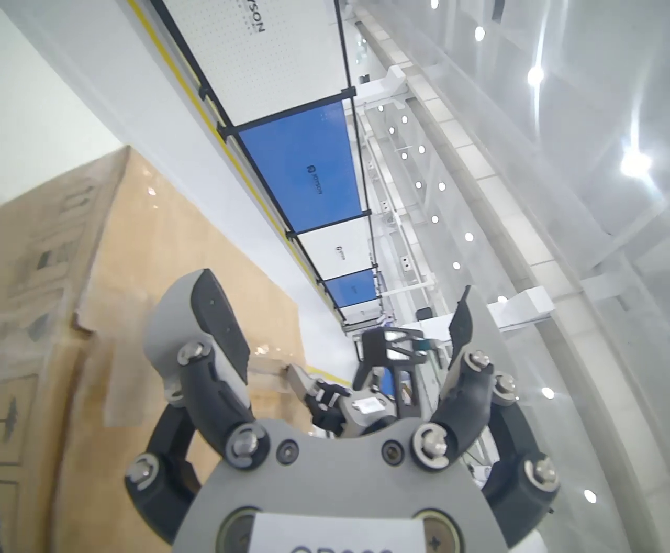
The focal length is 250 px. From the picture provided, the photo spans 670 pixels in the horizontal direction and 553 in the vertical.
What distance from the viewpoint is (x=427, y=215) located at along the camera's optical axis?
805.0 centimetres

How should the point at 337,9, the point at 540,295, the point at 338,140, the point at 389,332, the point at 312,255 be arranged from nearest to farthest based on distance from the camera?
the point at 389,332, the point at 337,9, the point at 338,140, the point at 312,255, the point at 540,295

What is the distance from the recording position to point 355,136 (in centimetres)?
230.2

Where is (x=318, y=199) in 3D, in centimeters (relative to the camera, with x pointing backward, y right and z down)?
(-286.7, -26.4, -88.2)

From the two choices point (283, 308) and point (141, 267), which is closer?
point (141, 267)

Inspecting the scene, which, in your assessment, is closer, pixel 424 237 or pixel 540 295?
pixel 540 295

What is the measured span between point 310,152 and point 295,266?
4.943 ft

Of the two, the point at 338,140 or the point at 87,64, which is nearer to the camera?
the point at 87,64

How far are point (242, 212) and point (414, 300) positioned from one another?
21.143 ft

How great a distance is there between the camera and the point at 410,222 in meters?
8.09

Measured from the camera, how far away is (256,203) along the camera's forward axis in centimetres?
248.7

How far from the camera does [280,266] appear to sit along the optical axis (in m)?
2.83

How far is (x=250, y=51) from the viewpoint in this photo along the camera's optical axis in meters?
1.60

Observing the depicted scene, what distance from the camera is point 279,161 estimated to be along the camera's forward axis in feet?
7.76

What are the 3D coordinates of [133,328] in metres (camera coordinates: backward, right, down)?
(-0.123, -0.106, 0.026)

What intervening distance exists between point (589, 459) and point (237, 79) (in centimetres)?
937.1

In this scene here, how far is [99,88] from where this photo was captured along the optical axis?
96.2 cm

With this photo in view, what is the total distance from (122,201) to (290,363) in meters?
0.23

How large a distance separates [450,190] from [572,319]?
4.74 m

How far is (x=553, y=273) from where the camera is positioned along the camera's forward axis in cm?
600.2

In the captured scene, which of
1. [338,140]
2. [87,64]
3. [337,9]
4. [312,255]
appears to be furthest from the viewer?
[312,255]

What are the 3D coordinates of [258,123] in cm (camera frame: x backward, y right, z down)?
(-203.3, -69.4, -126.8)

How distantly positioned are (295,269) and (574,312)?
6759mm
